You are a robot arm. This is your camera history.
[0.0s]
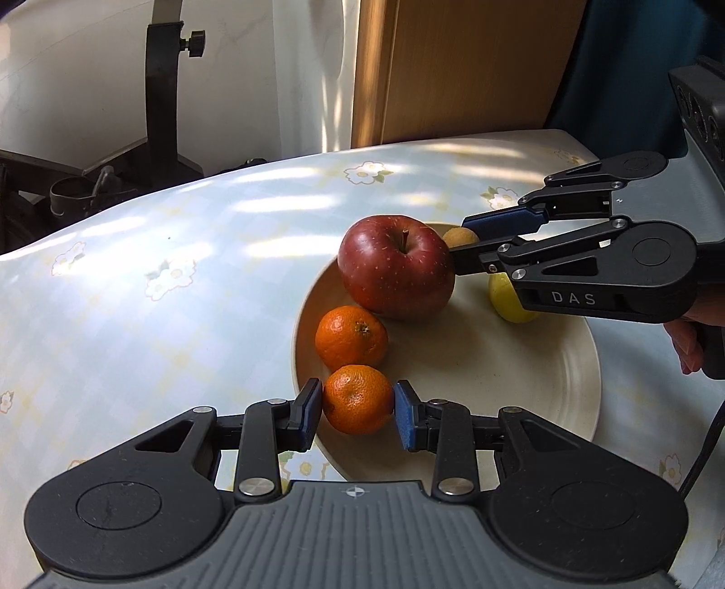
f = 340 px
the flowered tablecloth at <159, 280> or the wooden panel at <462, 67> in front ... The flowered tablecloth.
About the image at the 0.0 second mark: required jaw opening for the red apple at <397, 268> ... 6.4 centimeters.
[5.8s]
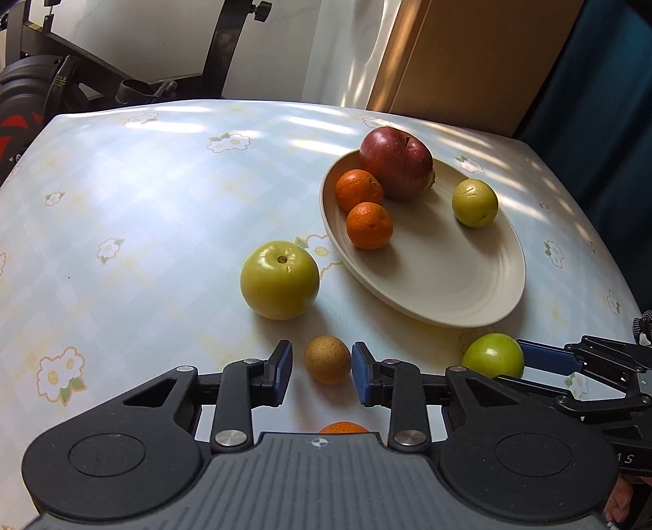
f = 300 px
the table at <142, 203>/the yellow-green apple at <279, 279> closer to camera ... The yellow-green apple.
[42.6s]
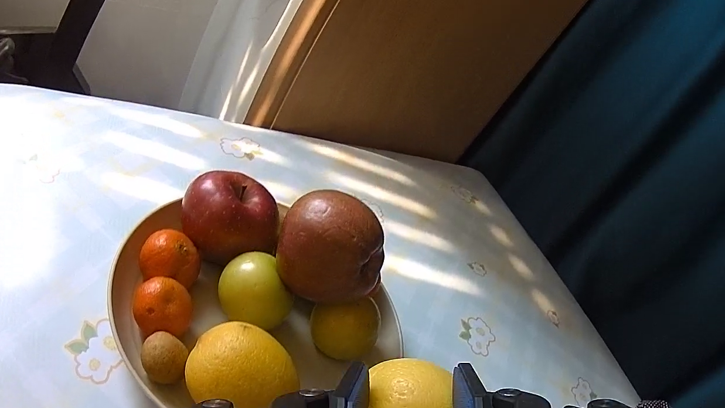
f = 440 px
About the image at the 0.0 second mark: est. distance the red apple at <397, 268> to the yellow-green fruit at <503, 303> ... 8.4 centimeters.
